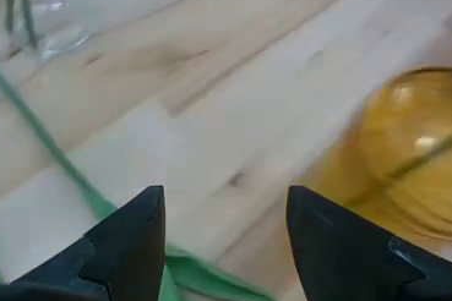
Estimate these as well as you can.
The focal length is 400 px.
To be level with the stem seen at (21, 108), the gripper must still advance 124 millimetres.
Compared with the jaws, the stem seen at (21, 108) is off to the left.
